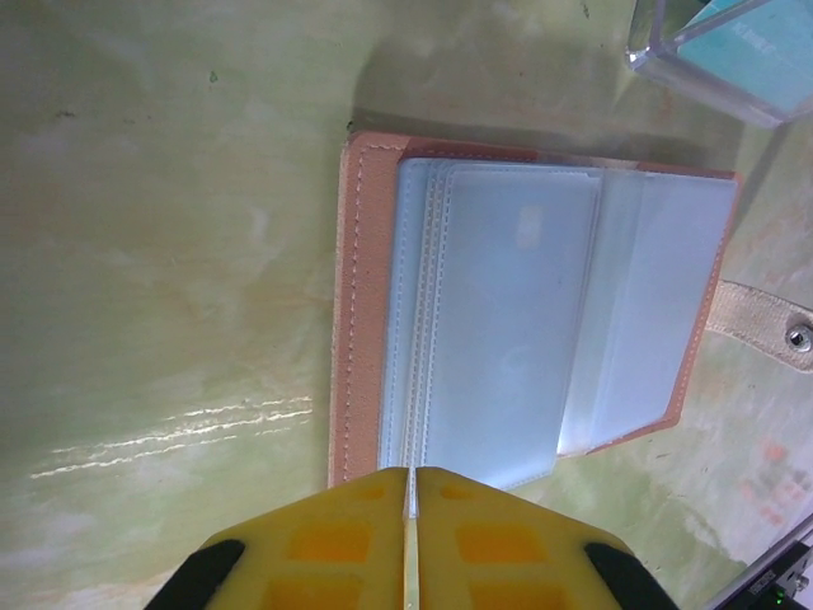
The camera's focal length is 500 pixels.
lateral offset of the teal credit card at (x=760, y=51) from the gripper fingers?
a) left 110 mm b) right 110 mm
b
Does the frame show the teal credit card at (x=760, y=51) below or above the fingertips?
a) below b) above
b
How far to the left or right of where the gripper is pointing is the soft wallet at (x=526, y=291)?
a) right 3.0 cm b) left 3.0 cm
a
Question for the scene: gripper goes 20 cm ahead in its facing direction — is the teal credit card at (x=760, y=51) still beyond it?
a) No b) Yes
a
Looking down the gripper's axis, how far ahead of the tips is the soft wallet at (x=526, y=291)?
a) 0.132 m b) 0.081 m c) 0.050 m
c
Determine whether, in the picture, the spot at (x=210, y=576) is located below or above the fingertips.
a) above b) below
b
